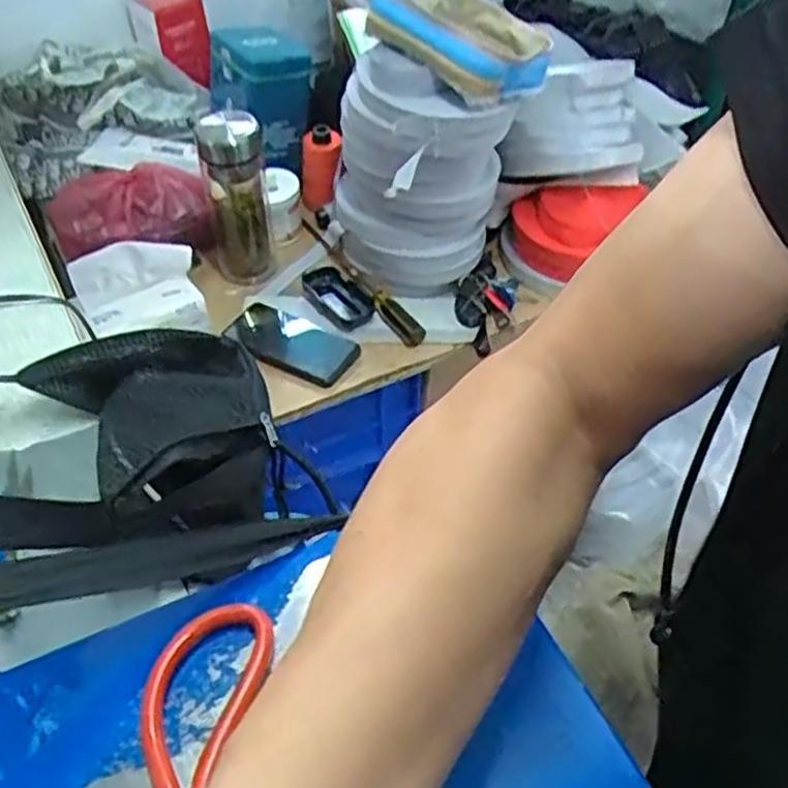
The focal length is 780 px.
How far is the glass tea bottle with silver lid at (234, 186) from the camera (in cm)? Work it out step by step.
Edge pixels: (225, 109), (247, 285)
Actual span across the line of sight ≈ 23.7 cm
Span in pixels = √((247 − 225)² + (285 − 109)²) = 177 px
Depth = focal length × actual span / span in pixels = 780 × 23.7 / 177 = 104.4 cm
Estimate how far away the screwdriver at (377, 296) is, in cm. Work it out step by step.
Edge pixels: (302, 217), (418, 346)
Actual span across the line of sight ≈ 23.3 cm
Span in pixels = √((418 − 302)² + (346 − 217)²) = 173 px
Depth = focal length × actual span / span in pixels = 780 × 23.3 / 173 = 105.1 cm
